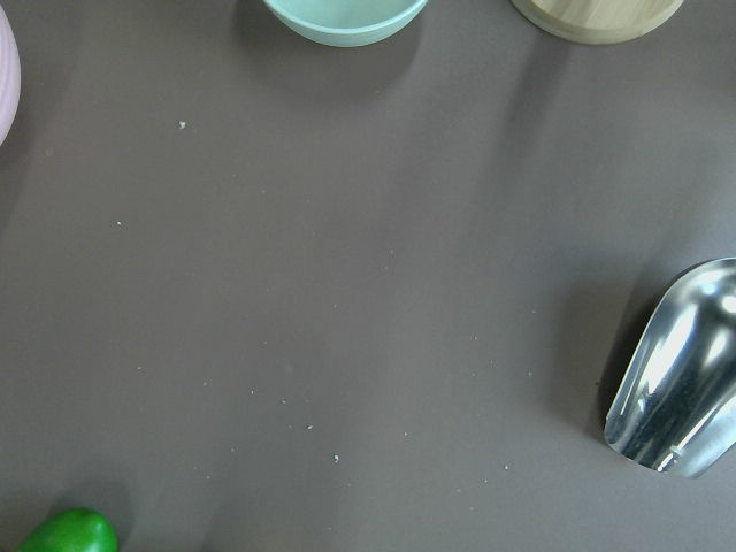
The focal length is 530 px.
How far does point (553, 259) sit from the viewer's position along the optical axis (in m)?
0.37

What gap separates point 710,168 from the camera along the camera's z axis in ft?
1.23

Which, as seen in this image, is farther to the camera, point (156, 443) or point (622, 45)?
point (622, 45)

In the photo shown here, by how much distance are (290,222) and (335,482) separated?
0.18 meters

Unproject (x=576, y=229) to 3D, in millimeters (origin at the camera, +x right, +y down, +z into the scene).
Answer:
(145, -31, 372)

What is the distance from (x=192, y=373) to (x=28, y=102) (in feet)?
0.75

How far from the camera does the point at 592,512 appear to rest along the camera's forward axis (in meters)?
0.35

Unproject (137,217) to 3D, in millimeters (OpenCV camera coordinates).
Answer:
(-163, -40, 373)

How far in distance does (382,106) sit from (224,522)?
30.6 cm

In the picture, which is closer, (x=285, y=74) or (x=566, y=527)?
(x=566, y=527)

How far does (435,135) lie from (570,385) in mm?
198

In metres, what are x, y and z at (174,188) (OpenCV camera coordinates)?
(-0.138, -0.061, 0.375)

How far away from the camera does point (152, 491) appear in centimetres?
35.6

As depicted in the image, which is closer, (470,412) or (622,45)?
(470,412)

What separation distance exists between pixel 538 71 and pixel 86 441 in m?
0.41

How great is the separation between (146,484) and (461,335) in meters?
0.23

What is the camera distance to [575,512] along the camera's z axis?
35.4 cm

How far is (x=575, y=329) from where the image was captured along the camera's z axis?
365mm

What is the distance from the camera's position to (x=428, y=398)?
0.36 meters

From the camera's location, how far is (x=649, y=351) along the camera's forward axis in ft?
1.12

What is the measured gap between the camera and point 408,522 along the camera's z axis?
1.161 ft
